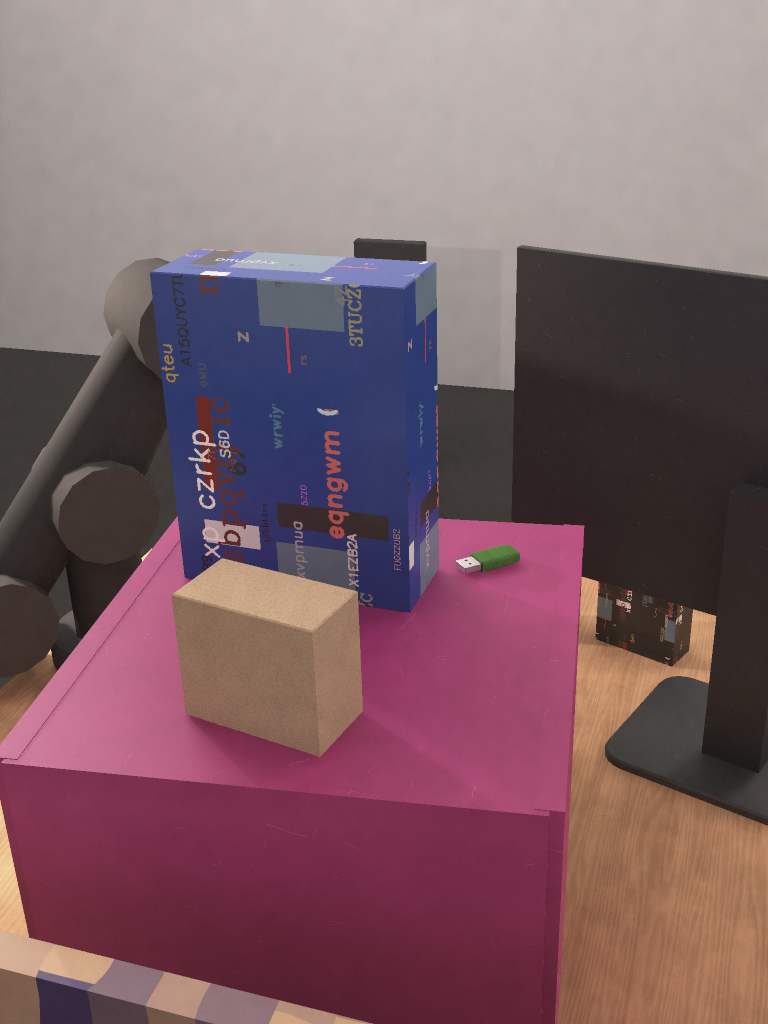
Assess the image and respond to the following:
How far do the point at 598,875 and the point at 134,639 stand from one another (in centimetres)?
48.6

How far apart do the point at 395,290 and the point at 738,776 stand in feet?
2.14

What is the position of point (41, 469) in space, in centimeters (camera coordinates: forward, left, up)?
(119.1, 34.6, 4.3)

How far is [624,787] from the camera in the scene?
1084mm

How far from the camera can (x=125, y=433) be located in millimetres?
1185

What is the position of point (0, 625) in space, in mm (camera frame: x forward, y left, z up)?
(1187, 386, -114)

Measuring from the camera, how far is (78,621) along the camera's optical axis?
1269 mm

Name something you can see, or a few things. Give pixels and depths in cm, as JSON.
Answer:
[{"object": "USB stick", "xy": [489, 559], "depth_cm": 76.8}]

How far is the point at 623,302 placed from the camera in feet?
3.34

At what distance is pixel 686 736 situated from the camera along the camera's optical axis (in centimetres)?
113.4

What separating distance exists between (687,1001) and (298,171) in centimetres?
391.0

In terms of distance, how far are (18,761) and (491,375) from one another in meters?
3.97

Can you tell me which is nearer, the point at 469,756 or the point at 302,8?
the point at 469,756

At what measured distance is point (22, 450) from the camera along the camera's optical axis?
406.3 cm

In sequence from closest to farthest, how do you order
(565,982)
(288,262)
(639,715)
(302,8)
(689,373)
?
(288,262)
(565,982)
(689,373)
(639,715)
(302,8)

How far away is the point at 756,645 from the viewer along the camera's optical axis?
103.3 cm

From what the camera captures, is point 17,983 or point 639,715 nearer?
point 17,983

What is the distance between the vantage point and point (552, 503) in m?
1.14
